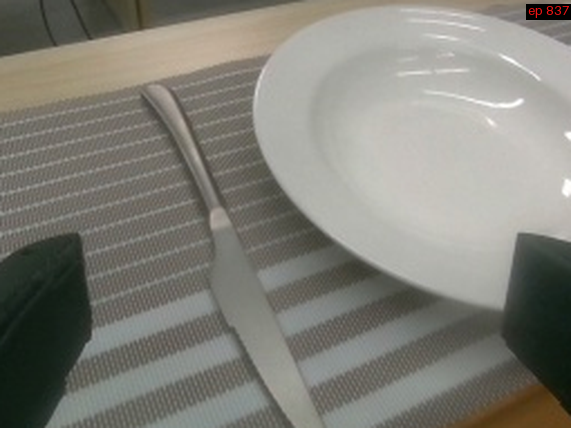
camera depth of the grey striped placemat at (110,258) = 0.215 metres.
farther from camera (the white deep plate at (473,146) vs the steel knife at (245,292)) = The white deep plate.
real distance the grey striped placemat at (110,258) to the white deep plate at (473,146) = 0.203 metres.
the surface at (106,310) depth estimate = 0.199 metres.
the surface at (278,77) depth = 0.258 metres.
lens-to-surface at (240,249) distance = 0.224 metres.
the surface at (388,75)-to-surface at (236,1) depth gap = 1.147 metres.
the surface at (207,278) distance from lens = 0.215 metres.
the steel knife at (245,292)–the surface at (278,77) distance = 0.117 metres.
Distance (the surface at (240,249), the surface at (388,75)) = 0.147 metres.
